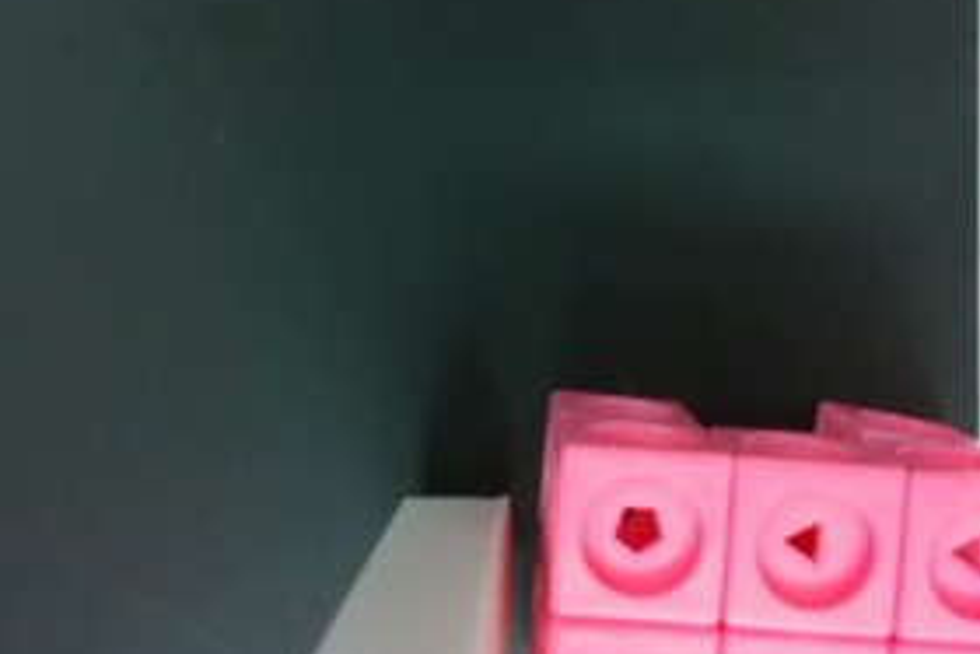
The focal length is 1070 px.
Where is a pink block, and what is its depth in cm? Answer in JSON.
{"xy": [813, 508], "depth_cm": 12.1}
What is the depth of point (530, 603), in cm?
15.9
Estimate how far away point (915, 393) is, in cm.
16.0
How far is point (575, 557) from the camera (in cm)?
12.0
